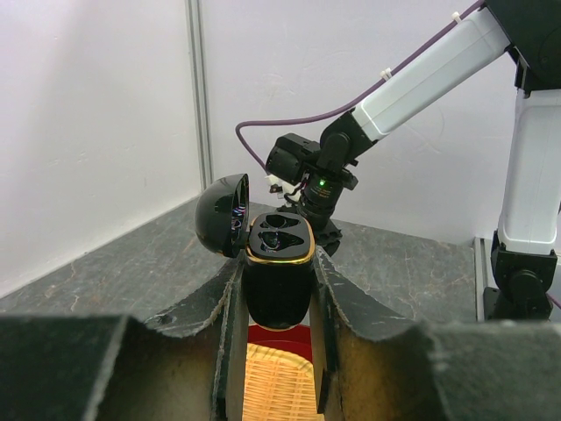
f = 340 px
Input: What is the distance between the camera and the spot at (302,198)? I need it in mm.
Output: 537 mm.
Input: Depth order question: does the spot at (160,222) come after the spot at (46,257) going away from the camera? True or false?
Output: True.
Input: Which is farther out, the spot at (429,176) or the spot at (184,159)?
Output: The spot at (184,159).
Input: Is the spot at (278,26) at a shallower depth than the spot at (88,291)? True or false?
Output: False.
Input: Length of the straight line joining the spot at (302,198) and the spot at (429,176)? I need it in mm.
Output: 372 mm.
